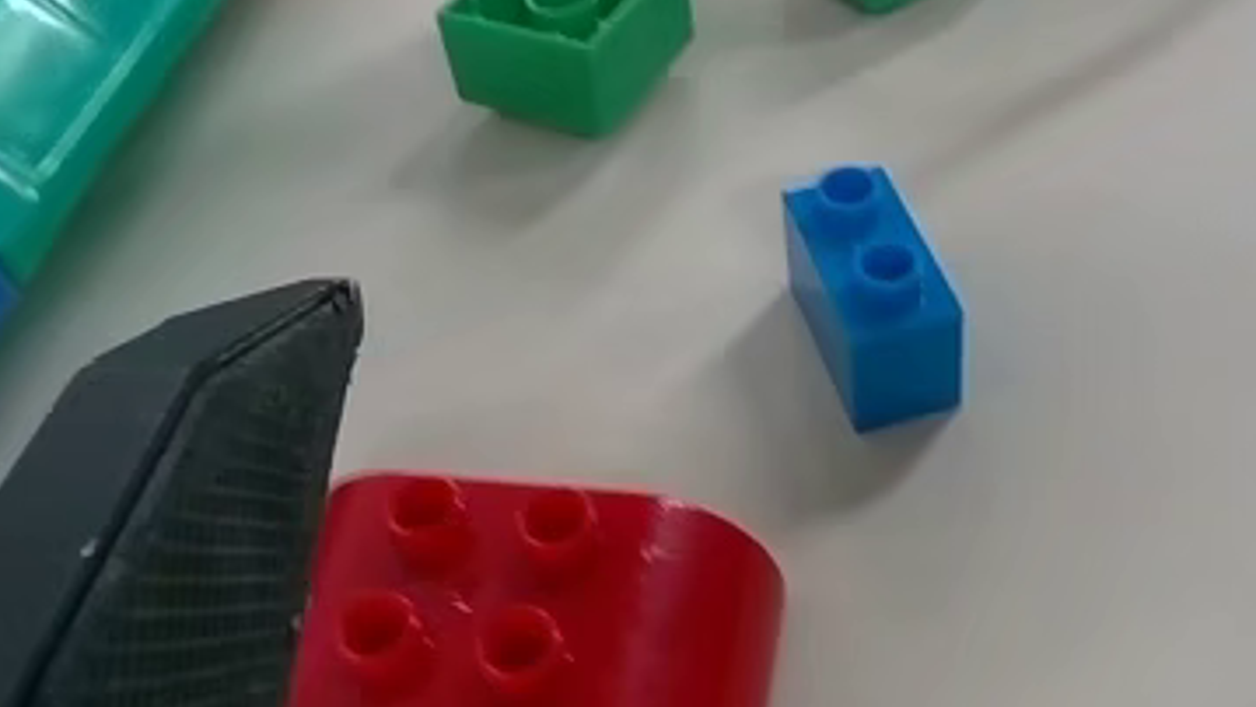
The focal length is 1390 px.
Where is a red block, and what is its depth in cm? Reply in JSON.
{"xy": [519, 645], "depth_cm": 14.4}
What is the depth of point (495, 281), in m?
0.207
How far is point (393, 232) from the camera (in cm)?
21.8
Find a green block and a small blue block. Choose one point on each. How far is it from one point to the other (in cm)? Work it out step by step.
Green block: pixel (572, 26), depth: about 23.1 cm
Small blue block: pixel (869, 281), depth: about 17.4 cm
Gap in the image plane: about 6.0 cm
Depth gap = 23.1 - 17.4 = 5.7 cm
Distance = sqrt(gap in the image plane^2 + depth gap^2) = sqrt(6.0^2 + 5.7^2) = 8.3 cm
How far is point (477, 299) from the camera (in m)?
0.204
